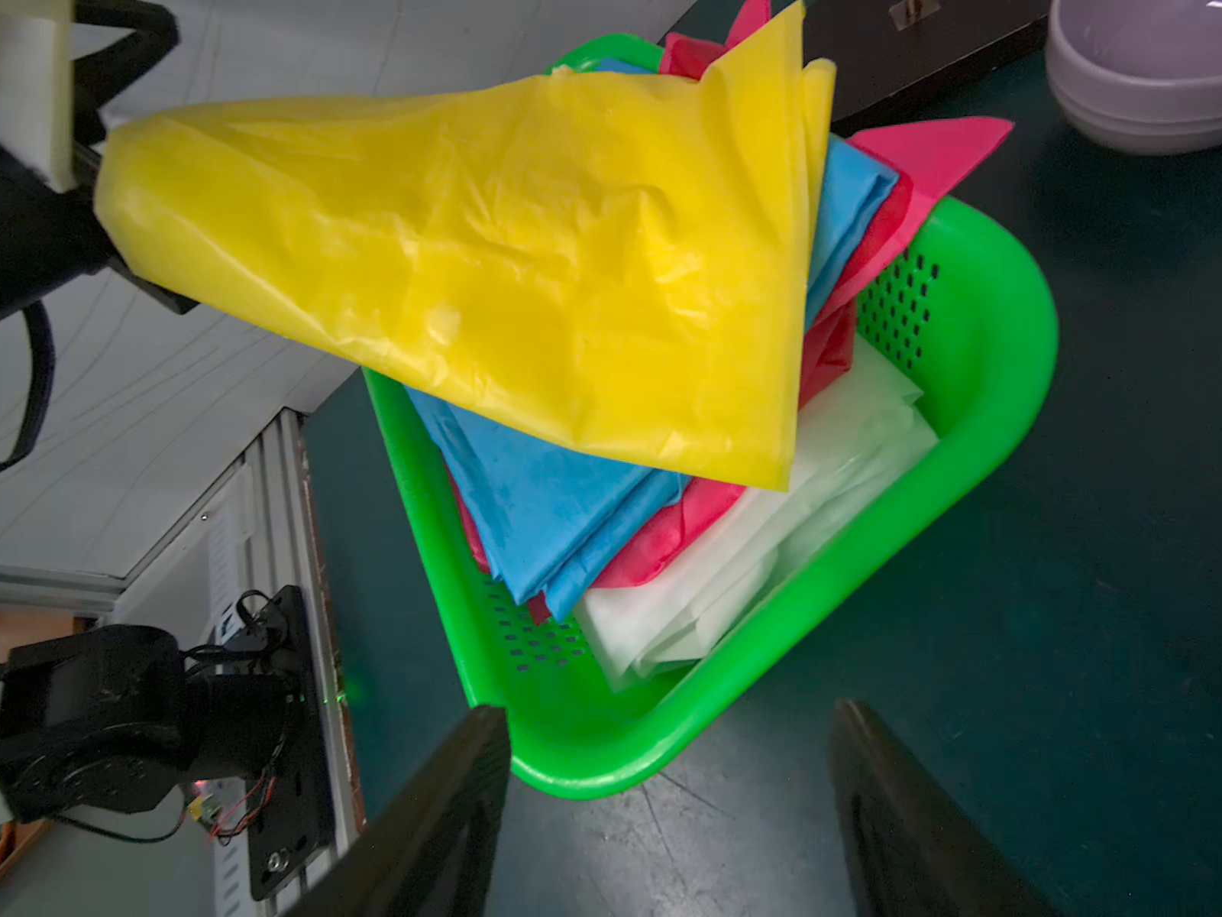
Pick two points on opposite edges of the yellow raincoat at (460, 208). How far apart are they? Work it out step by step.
Real size ≈ 25.0 cm
Opposite edges: (100, 169), (811, 247)
Size in pixels = sqrt((811 - 100)^2 + (247 - 169)^2) = 715 px
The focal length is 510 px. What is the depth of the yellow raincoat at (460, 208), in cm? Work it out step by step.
Distance from the camera = focal length * real size / size in pixels = 510 * 25.0 / 715 = 17.8 cm
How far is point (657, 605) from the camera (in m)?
0.24
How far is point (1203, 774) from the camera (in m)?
0.18
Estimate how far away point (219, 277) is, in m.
0.18
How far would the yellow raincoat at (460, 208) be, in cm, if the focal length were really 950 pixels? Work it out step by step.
Distance from the camera = focal length * real size / size in pixels = 950 * 25.0 / 715 = 33.2 cm
